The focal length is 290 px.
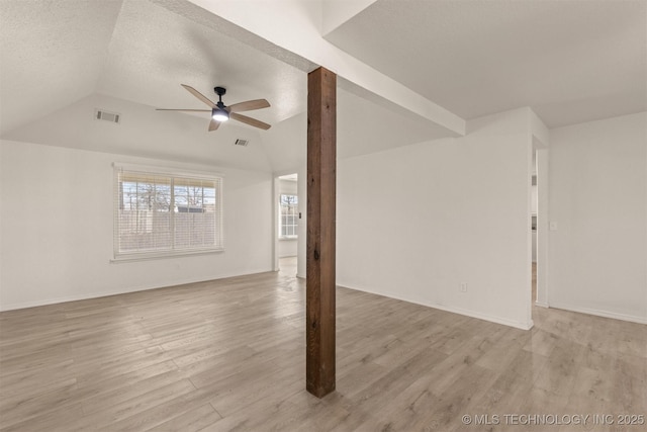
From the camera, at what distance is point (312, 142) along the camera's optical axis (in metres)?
2.16

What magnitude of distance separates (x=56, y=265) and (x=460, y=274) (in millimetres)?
6026

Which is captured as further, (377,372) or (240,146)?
(240,146)

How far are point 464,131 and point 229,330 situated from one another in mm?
3926

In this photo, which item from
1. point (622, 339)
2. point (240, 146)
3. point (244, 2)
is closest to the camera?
point (244, 2)

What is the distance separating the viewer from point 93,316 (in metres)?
3.85

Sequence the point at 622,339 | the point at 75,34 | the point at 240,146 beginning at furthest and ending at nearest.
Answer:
the point at 240,146 > the point at 622,339 > the point at 75,34

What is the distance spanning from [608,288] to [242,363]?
4563mm

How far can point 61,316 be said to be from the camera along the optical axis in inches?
152

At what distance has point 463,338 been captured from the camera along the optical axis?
312 centimetres

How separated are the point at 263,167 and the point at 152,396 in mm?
5349

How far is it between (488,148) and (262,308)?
12.3 feet

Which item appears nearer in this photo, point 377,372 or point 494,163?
point 377,372

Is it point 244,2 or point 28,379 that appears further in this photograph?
point 28,379

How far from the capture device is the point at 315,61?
2104 millimetres

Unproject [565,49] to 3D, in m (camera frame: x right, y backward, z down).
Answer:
(1.89, -2.27, -1.30)

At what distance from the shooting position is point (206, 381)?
2293 millimetres

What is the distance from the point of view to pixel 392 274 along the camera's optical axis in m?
4.82

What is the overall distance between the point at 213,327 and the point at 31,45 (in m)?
2.98

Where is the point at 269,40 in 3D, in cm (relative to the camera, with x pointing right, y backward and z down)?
(-34, -184, -111)

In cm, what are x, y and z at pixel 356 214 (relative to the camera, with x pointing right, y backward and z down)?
(61, -542, -2)

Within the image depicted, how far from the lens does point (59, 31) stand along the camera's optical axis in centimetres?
199

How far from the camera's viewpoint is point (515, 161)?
349cm
